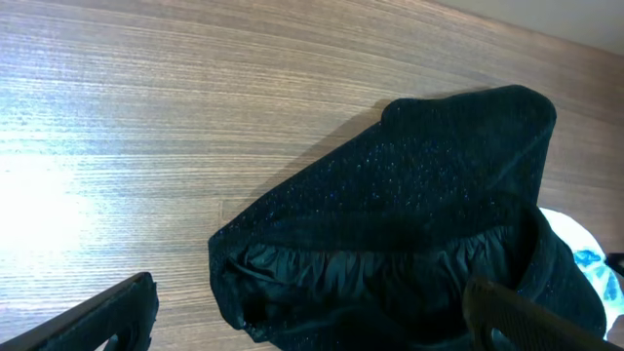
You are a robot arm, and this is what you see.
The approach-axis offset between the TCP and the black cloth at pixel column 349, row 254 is 17.9 cm.
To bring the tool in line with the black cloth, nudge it right.
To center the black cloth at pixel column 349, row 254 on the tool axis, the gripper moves 3.7 cm to the right and 13.8 cm down.
